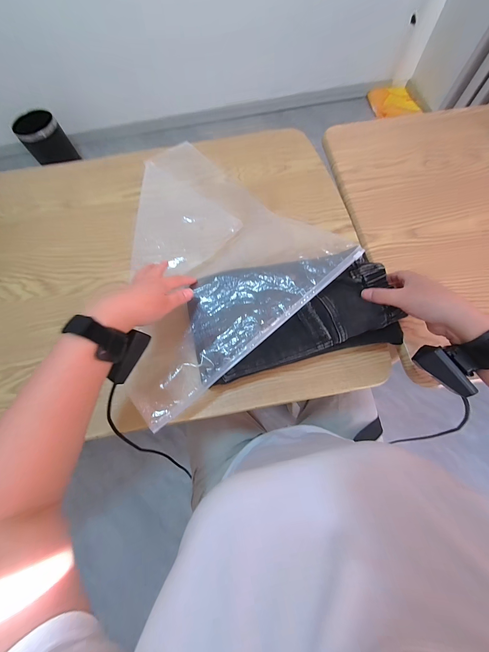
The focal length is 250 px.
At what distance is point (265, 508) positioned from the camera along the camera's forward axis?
0.730 feet

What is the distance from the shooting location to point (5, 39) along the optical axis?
1490 millimetres

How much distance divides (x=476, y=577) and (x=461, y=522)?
3.6cm

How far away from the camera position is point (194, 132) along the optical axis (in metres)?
1.840

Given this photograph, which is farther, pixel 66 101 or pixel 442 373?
pixel 66 101

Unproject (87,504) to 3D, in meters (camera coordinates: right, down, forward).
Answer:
(-0.601, 0.683, 0.969)

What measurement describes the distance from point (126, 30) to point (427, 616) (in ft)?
8.089

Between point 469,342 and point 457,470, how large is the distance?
1111 millimetres

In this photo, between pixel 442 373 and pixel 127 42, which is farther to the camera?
pixel 127 42

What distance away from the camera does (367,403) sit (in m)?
0.579

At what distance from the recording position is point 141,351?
334 mm

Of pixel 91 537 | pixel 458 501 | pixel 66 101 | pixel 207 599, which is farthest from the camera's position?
pixel 66 101

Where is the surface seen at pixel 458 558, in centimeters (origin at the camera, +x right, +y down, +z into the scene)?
(13.5, 14.7, 16.0)

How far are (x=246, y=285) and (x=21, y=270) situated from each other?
1.443ft

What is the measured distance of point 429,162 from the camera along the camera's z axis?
524mm

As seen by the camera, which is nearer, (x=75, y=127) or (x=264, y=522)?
(x=264, y=522)

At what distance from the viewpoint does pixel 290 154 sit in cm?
54.8

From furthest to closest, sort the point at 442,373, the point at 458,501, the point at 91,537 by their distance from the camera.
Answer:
the point at 91,537
the point at 442,373
the point at 458,501

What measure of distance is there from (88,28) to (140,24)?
31.0 centimetres

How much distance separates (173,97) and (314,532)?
2326 millimetres

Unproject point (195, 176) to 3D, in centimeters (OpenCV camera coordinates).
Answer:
(-10.2, -31.6, 53.5)

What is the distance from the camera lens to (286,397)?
39.3 cm

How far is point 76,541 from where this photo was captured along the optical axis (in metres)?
0.893
